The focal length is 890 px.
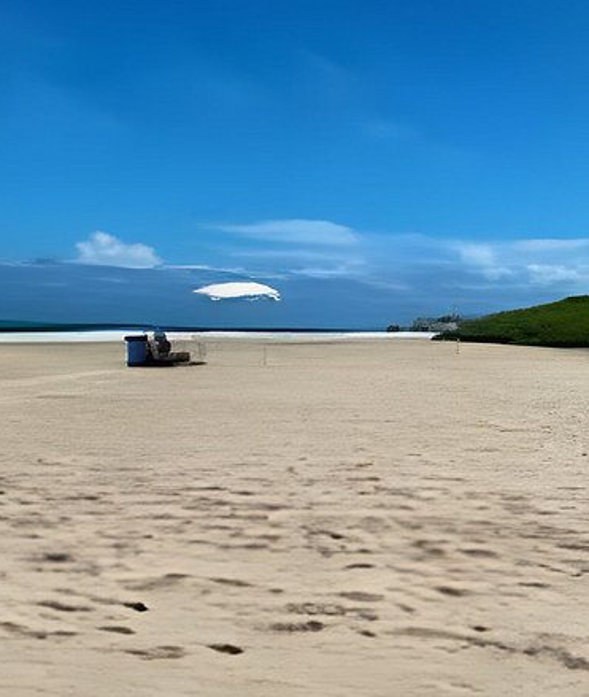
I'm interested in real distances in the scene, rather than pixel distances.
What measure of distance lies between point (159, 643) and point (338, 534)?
6.63 ft

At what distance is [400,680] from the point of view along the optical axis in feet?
12.0

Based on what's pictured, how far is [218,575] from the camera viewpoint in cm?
500

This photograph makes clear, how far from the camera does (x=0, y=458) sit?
882cm

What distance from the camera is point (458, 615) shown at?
4367 mm

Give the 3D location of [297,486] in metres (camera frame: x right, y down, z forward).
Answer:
(0.03, 1.15, 7.38)

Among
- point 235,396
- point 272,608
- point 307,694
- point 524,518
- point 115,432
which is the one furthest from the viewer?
point 235,396

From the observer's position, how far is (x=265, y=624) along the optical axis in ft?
14.0

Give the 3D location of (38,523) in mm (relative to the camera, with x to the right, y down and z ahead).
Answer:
(-1761, 1208, 6162)

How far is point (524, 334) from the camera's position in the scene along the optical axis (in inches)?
1310

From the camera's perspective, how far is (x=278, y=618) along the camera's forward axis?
4355mm

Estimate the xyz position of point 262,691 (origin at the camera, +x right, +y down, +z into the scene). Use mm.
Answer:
(-126, 1374, 3583)

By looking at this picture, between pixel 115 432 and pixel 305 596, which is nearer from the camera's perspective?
pixel 305 596

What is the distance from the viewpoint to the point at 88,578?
4.97m

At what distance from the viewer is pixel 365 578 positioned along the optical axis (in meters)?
4.95

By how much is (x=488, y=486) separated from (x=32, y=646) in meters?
4.38

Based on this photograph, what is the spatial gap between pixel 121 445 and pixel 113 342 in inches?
1409

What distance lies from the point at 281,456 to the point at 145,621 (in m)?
4.64

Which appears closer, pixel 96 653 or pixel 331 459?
pixel 96 653

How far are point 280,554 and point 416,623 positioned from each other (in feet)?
4.25

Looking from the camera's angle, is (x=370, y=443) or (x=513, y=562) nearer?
(x=513, y=562)

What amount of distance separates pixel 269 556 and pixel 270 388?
11.6 m

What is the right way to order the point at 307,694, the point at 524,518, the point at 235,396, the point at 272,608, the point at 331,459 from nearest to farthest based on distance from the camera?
the point at 307,694, the point at 272,608, the point at 524,518, the point at 331,459, the point at 235,396
